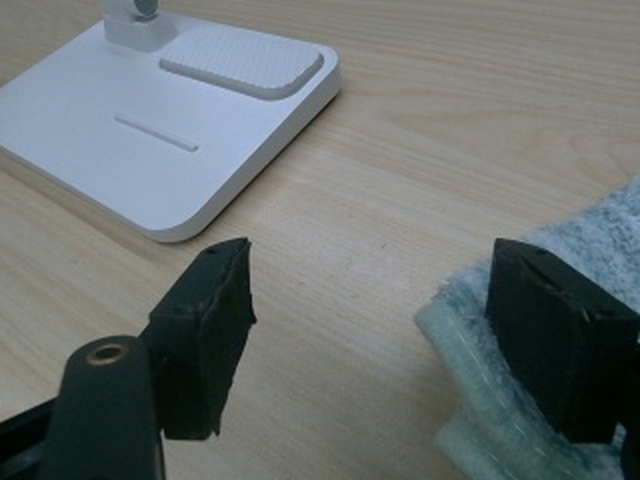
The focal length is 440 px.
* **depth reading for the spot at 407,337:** 13.2 centimeters
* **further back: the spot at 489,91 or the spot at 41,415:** The spot at 489,91
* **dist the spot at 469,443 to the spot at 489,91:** 15.8 centimeters
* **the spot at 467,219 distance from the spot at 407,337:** 5.2 centimeters
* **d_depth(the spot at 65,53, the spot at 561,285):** 17.9 centimeters
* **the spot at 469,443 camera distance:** 10.6 centimeters
